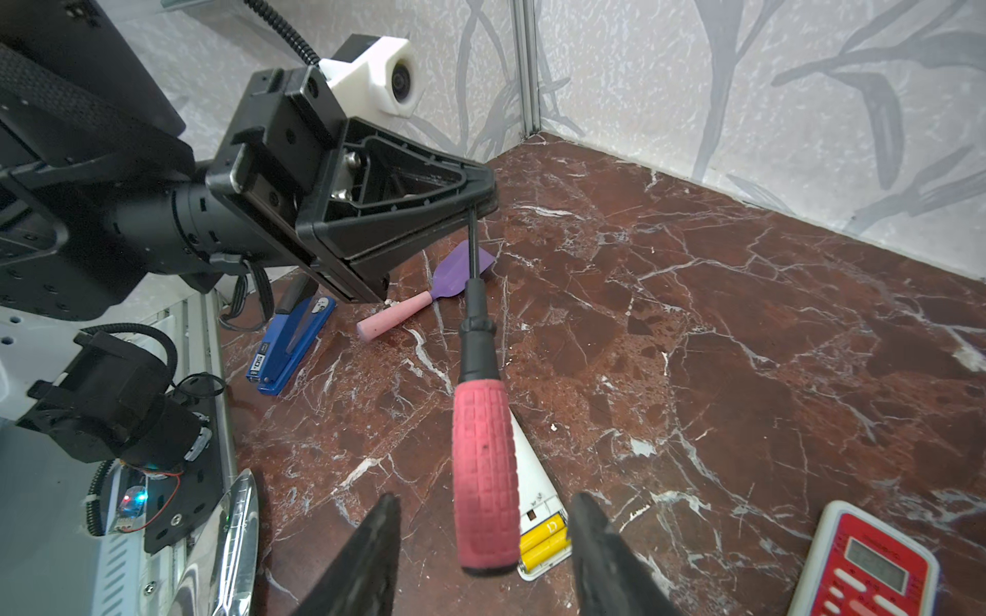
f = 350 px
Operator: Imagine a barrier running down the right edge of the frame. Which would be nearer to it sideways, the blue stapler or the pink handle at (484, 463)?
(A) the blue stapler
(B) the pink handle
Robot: (B)
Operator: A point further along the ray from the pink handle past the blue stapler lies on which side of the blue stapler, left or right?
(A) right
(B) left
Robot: (B)
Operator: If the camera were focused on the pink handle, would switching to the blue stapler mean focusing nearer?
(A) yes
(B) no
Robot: (B)
